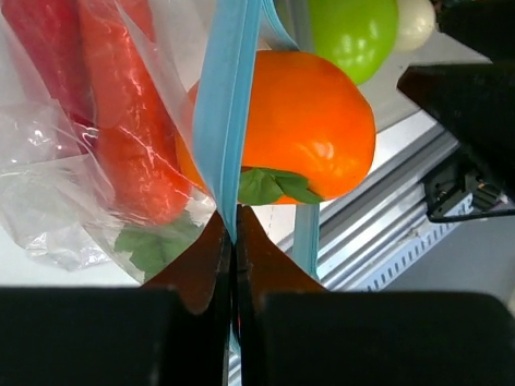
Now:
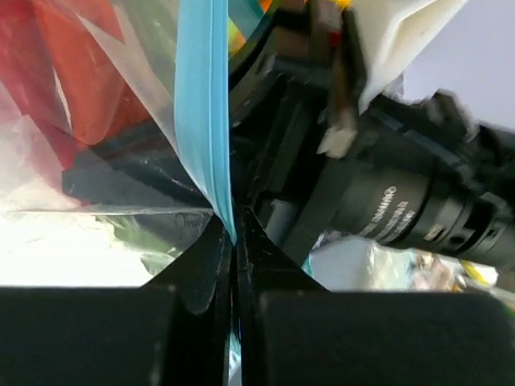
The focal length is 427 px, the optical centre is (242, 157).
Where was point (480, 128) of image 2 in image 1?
out of view
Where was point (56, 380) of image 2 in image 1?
on the gripper
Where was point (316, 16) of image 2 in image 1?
moved
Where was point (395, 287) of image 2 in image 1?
out of view
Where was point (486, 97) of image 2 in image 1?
out of view
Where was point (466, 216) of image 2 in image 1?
out of view
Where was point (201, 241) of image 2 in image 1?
on the gripper
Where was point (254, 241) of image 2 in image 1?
on the gripper
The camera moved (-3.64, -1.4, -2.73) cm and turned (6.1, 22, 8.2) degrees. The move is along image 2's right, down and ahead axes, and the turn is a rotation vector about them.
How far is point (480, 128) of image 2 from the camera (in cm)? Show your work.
In image 1: out of view, so can't triangulate
Depth ≈ 16.1 cm
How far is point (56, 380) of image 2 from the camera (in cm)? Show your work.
In image 1: it moves with the camera, so can't triangulate
Depth ≈ 3.0 cm
